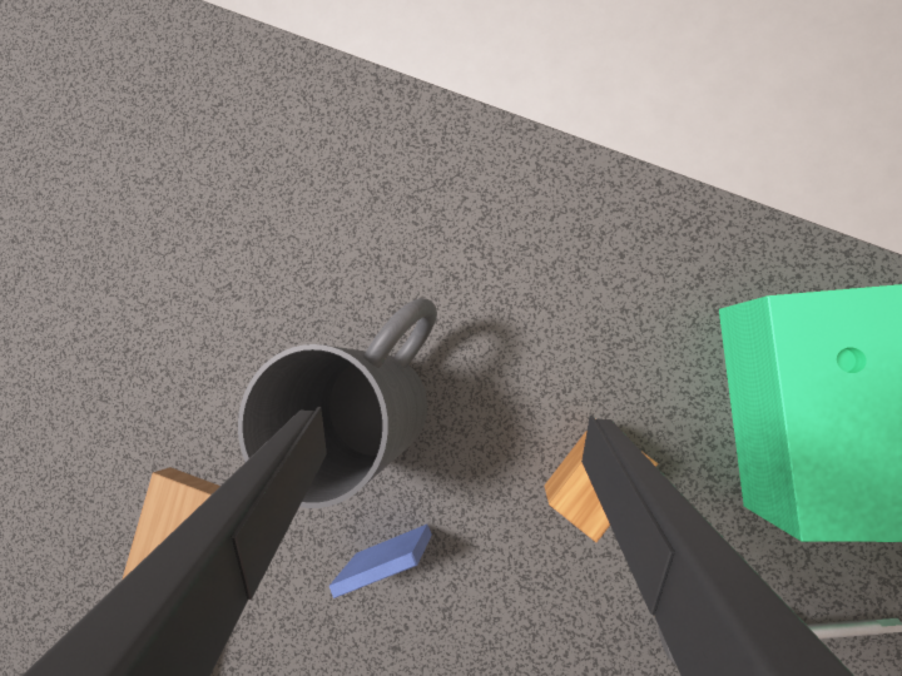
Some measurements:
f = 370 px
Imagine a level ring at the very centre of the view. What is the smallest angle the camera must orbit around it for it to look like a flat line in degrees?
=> 80
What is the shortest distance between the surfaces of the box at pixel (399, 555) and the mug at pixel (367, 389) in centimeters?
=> 4.7
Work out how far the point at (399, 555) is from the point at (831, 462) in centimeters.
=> 21.4
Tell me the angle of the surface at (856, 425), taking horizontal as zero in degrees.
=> 0
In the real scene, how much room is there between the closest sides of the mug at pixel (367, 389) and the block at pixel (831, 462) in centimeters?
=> 16.1
